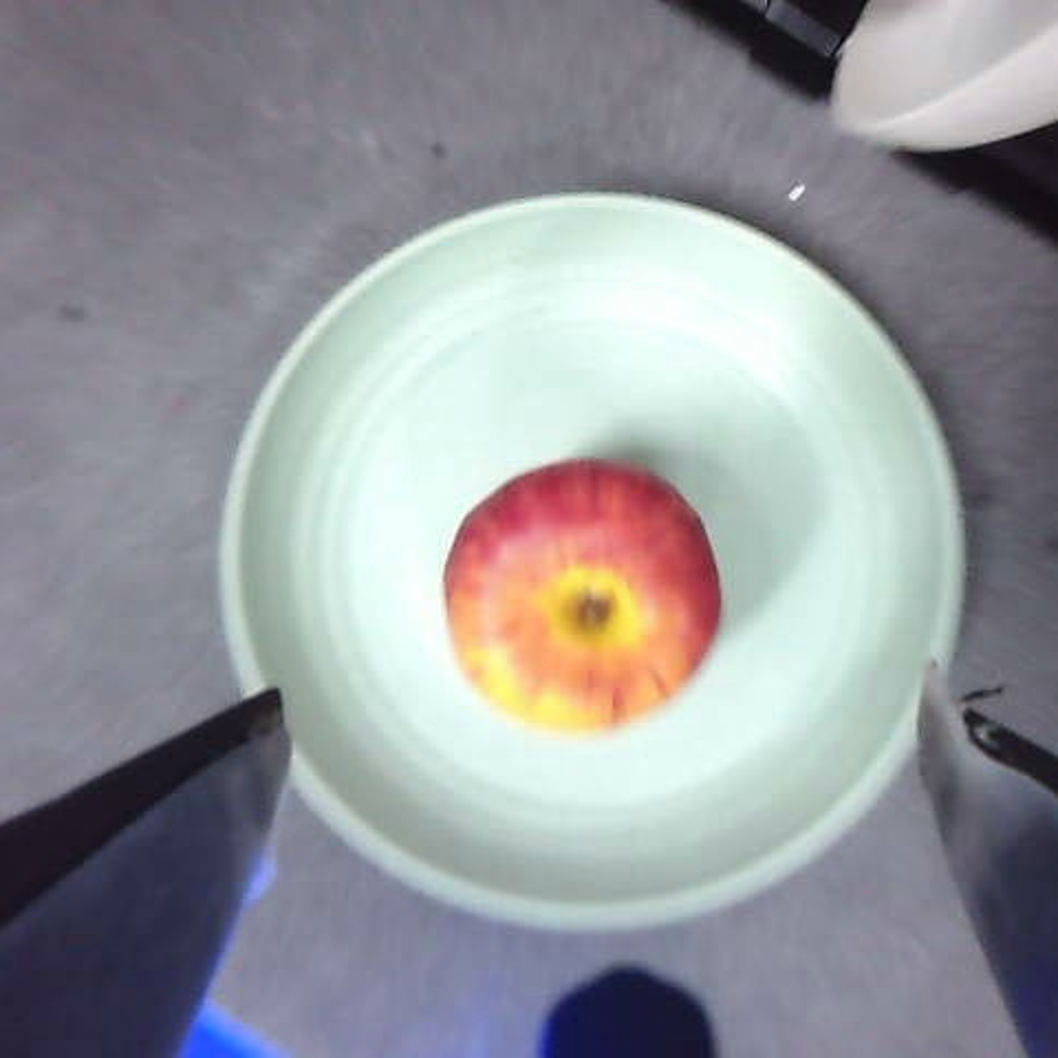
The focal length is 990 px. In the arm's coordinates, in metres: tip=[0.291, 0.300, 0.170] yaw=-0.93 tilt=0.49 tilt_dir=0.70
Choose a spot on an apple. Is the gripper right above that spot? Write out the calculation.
Apple: at (585, 591)
Spot straight below the gripper: (620, 685)
Error right in the image ≈ -0.008 m
Error up in the image ≈ 0.021 m
Image right, in the arm's axes = (cos(yaw), sin(yaw)) = (cos(-0.93), sin(-0.93)) = (0.598, -0.802)
Image up, in the arm's axes = (-sin(yaw), cos(yaw)) = (0.802, 0.598)
Move = error right × image right + error up × image up = -0.008 × (0.598, -0.802) + 0.021 × (0.802, 0.598) = (0.012, 0.019) m
New position = tip + move = (0.291, 0.300) + (0.012, 0.019) = (0.303, 0.319) m
Distance to move = √(0.012² + 0.019²) = 0.022 m
Lined up (within 0.02 m)? 0.022 ≥ 0.02, so no
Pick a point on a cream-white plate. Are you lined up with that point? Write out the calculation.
Cream-white plate: at (1015, 54)
Spot straight below the gripper: (620, 685)
Error right in the image ≈ 0.066 m
Error up in the image ≈ 0.109 m
Image right, in the arm's axes = (cos(yaw), sin(yaw)) = (cos(-0.93), sin(-0.93)) = (0.598, -0.802)
Image up, in the arm's axes = (-sin(yaw), cos(yaw)) = (0.802, 0.598)
Move = error right × image right + error up × image up = 0.066 × (0.598, -0.802) + 0.109 × (0.802, 0.598) = (0.127, 0.012) m
New position = tip + move = (0.291, 0.300) + (0.127, 0.012) = (0.418, 0.312) m
Distance to move = √(0.127² + 0.012²) = 0.128 m
Lined up (within 0.02 m)? 0.128 ≥ 0.02, so no
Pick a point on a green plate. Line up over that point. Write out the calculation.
Green plate: at (400, 375)
Spot straight below the gripper: (620, 685)
Error right in the image ≈ -0.066 m
Error up in the image ≈ 0.087 m
Image right, in the arm's axes = (cos(yaw), sin(yaw)) = (cos(-0.93), sin(-0.93)) = (0.598, -0.802)
Image up, in the arm's axes = (-sin(yaw), cos(yaw)) = (0.802, 0.598)
Move = error right × image right + error up × image up = -0.066 × (0.598, -0.802) + 0.087 × (0.802, 0.598) = (0.030, 0.105) m
New position = tip + move = (0.291, 0.300) + (0.030, 0.105) = (0.321, 0.405) m
Distance to move = √(0.030² + 0.105²) = 0.109 m
Lined up already (within 0.02 m)? 0.109 ≥ 0.02, so no
